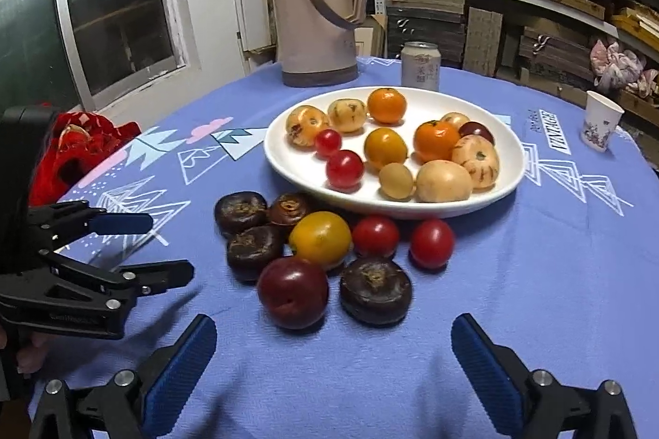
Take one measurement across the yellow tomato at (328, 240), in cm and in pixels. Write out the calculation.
Physical size ≈ 3.6 cm
Edge pixels: (295, 225), (349, 250)
Size in pixels = √((349 - 295)² + (250 - 225)²) = 60 px
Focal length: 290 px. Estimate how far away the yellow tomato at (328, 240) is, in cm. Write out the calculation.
Distance = focal length · physical size / size in pixels = 290 · 3.6 / 60 = 17.4 cm
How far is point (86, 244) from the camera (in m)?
0.23
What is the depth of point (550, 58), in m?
0.81
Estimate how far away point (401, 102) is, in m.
0.30
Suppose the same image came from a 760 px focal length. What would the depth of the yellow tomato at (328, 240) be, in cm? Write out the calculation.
Distance = focal length · physical size / size in pixels = 760 · 3.6 / 60 = 45.6 cm
